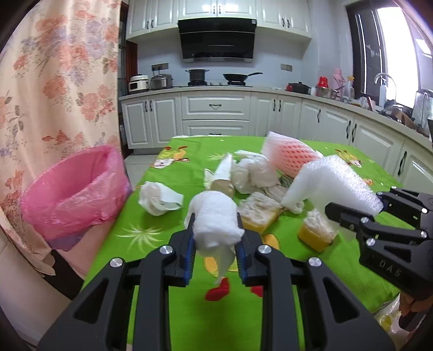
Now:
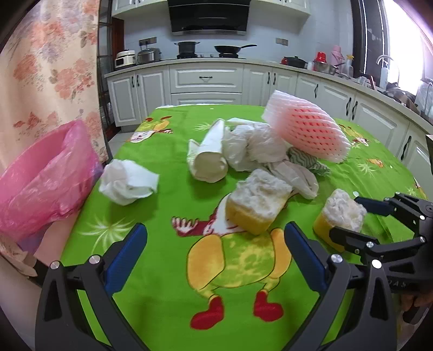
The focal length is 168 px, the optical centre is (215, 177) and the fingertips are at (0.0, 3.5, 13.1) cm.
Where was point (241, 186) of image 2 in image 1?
[243, 203]
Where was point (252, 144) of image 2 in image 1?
[253, 174]
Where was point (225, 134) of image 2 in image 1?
[232, 166]
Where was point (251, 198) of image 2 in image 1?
[249, 211]
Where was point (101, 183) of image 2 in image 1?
[139, 198]
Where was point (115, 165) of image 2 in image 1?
[152, 186]
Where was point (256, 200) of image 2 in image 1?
[253, 213]
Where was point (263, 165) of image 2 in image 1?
[261, 189]
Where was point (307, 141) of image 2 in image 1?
[293, 170]
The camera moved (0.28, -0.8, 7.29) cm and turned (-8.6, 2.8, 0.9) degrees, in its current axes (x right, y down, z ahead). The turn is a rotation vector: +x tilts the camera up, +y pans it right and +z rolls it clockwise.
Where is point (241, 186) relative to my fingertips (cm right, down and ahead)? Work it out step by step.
Match in image 1: (243, 203)
Lens distortion: small
Corrected for the turn = (243, 203) rotated by (8.6, -2.8, -0.9) degrees = (235, 177)
Shift in y = 177 − 186 = -9 px, too small to triangulate
Estimated depth ≈ 16.4 cm
Right of the camera = (x − centre x) × depth / focal length = (241 − 215) × 16.4 / 168 = 2.5 cm
Down from the camera = (y − centre y) × depth / focal length = (186 − 177) × 16.4 / 168 = 0.9 cm
From the fingertips = (right, down, depth) − fingertips = (2.5, 0.9, 16.4) − (0.0, 3.5, 13.1) = (2.5, -2.6, 3.3) cm
Would the fingertips close on that exact spot? no
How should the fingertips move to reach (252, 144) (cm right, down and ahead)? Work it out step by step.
Match in image 1: (253, 174)
Lens distortion: small
Corrected for the turn = (253, 174) rotated by (8.6, -2.8, -0.9) degrees = (245, 148)
Shift in x = 245 − 252 = -7 px, too small to triangulate
Estimated depth ≈ 20.4 cm
Right of the camera ≈ 4.7 cm
Down from the camera ≈ -4.2 cm
From the fingertips = (right, down, depth) − fingertips = (4.7, -4.2, 20.4) − (0.0, 3.5, 13.1) = (4.7, -7.7, 7.3) cm
Would the fingertips close on that exact spot? no
